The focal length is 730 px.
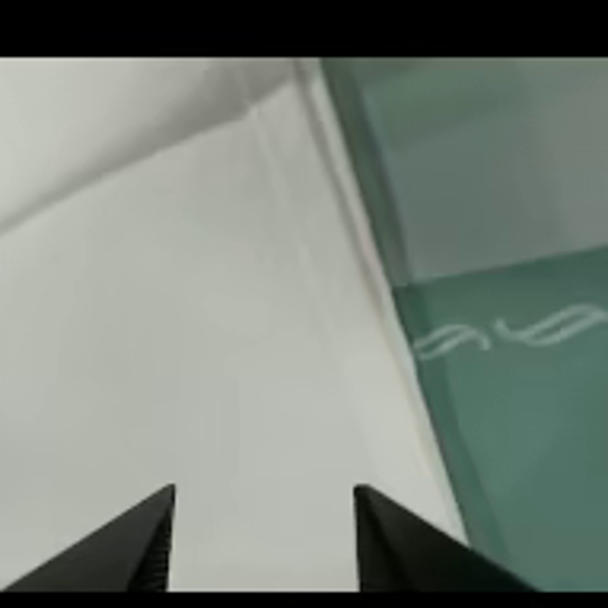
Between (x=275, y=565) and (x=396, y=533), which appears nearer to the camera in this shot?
(x=396, y=533)

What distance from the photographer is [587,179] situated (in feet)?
0.62

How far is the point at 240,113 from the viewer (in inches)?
9.30

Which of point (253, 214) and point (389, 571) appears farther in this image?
point (253, 214)

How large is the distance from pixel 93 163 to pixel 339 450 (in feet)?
0.46

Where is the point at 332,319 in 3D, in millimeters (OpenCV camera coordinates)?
(9, 5, 239)

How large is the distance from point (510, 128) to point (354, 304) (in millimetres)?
69

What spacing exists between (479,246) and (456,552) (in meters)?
0.09

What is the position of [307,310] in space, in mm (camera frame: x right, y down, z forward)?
(1, 2, 244)

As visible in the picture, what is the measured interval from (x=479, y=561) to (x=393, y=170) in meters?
0.11

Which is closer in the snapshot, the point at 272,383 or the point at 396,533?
the point at 396,533

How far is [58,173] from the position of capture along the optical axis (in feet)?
0.94

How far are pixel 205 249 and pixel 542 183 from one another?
11.6cm

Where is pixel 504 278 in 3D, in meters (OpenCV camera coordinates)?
(0.055, -0.007, 0.206)

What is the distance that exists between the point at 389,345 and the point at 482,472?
4.8 centimetres

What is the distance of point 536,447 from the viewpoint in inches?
8.40

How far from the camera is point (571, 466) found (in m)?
0.21

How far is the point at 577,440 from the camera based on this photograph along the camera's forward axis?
0.21 metres

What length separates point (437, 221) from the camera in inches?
8.34

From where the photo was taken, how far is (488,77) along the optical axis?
7.69 inches

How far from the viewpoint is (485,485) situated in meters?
0.23
